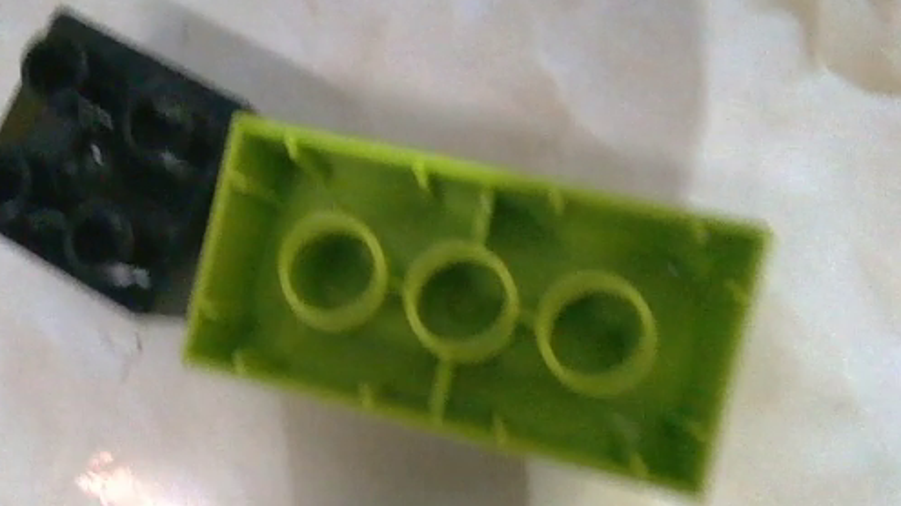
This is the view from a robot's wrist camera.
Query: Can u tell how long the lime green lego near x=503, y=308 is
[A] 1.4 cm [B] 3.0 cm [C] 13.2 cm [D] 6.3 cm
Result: D
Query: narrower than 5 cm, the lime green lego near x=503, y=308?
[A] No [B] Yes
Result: B
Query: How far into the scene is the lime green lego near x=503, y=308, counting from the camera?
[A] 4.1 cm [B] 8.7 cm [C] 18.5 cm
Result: B
